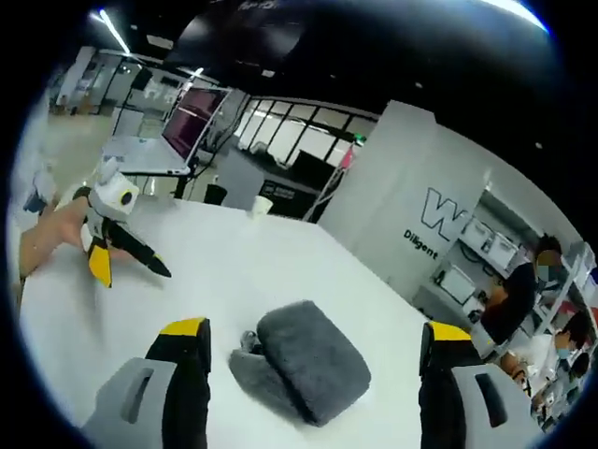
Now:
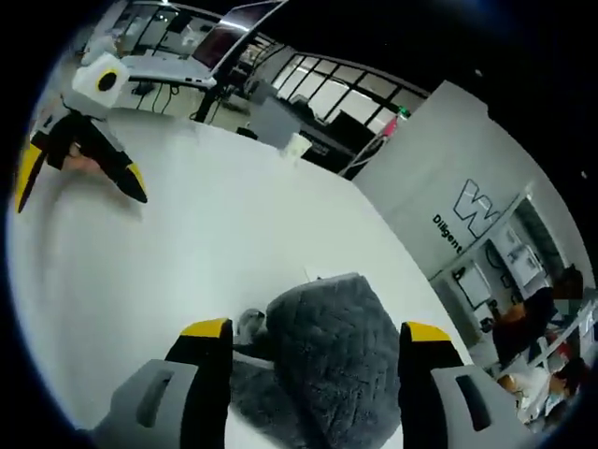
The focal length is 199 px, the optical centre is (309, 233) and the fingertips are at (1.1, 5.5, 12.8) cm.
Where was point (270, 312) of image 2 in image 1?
[258, 329]
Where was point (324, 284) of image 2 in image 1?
[288, 308]
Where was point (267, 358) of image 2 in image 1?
[260, 354]
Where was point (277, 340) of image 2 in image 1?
[265, 343]
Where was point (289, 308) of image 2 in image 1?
[268, 323]
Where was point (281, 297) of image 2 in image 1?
[263, 318]
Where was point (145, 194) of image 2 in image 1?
[169, 271]
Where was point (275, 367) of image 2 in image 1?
[266, 359]
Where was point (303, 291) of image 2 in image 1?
[276, 313]
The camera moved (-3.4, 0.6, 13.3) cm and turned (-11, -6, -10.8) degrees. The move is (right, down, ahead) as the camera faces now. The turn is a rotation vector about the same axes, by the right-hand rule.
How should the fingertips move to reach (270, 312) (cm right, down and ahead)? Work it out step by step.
Match in image 1: (258, 329)
Lens distortion: too large to triangulate
Depth by eye ≈ 15.8 cm
Right of the camera ≈ -3.3 cm
Down from the camera ≈ 6.8 cm
From the fingertips = (right, down, depth) − fingertips = (-3.3, 6.8, 15.8) − (1.1, 5.5, 12.8) = (-4.4, 1.3, 3.0) cm
Between the fingers? no
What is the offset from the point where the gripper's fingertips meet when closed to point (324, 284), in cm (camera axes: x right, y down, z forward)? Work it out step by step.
Match in image 1: (288, 308)
Lens distortion: too large to triangulate
Depth by eye ≈ 16.5 cm
Right of the camera ≈ 1.3 cm
Down from the camera ≈ 4.4 cm
From the fingertips = (right, down, depth) − fingertips = (1.3, 4.4, 16.5) − (1.1, 5.5, 12.8) = (0.2, -1.1, 3.7) cm
Between the fingers? no
